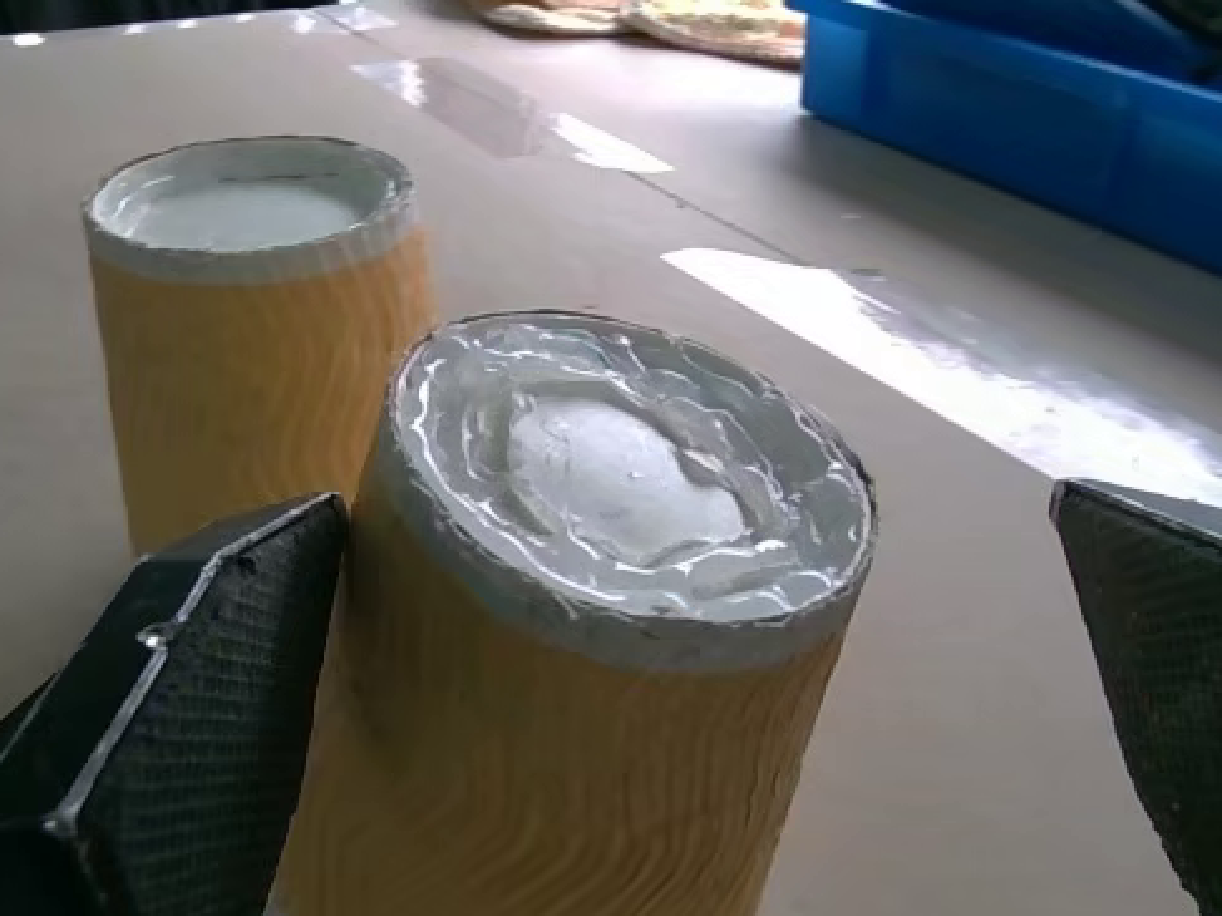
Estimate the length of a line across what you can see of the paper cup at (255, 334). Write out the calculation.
Actual size ~ 5.0 cm
Endpoints: (106, 357), (431, 309)
Size in the image = sqrt((431 - 106)**2 + (357 - 309)**2) = 329 px
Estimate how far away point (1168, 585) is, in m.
0.079
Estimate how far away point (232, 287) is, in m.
0.138
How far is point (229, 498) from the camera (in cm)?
15.2
